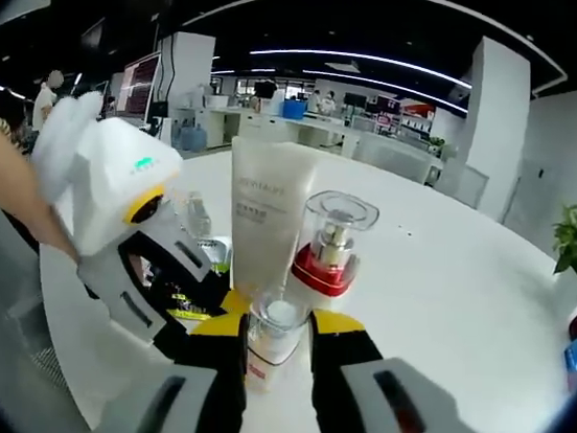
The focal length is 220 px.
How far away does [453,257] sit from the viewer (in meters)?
0.383

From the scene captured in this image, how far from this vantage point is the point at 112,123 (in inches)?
2.91

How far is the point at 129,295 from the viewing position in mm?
102

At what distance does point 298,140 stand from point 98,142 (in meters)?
3.075

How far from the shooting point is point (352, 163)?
95.7 cm

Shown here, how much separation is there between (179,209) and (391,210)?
0.514 meters

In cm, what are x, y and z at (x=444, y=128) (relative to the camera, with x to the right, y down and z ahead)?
(394.8, -219.1, 415.7)

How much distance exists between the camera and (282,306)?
0.351 ft

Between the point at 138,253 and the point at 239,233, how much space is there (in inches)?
3.14

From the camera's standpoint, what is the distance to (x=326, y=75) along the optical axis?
15.710ft

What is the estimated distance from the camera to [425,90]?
13.565 feet

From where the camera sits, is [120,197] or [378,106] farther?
[378,106]

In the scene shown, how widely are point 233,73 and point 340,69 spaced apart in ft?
9.208

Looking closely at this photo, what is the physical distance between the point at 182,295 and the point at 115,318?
14.2 cm

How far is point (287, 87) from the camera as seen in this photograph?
501.3 cm

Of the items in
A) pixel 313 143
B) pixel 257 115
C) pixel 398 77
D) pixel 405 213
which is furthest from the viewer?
pixel 398 77

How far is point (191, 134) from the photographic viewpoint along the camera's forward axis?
3.215 meters

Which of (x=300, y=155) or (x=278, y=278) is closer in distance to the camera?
(x=300, y=155)

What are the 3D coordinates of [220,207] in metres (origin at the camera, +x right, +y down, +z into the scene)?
(-0.140, -0.018, 0.434)

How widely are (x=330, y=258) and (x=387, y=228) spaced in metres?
0.390

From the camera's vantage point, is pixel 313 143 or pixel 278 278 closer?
pixel 278 278

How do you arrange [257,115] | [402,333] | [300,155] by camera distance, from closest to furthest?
[300,155] < [402,333] < [257,115]

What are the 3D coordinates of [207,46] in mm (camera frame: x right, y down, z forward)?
(-1791, -3871, 3631)
